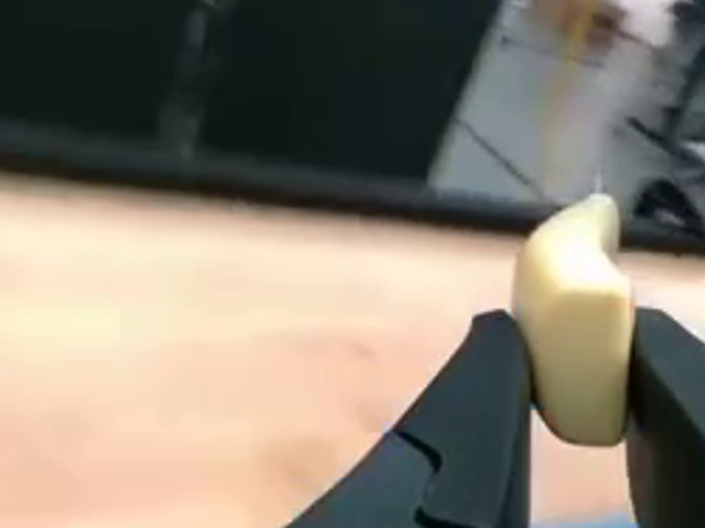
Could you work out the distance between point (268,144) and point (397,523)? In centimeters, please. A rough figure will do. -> 251 centimeters
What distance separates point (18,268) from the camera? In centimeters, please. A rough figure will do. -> 39 centimeters
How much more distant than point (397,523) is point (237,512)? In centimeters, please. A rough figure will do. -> 25 centimeters
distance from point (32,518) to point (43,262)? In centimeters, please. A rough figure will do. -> 14 centimeters
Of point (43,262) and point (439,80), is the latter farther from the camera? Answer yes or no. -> Yes
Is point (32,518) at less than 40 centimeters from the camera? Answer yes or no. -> Yes
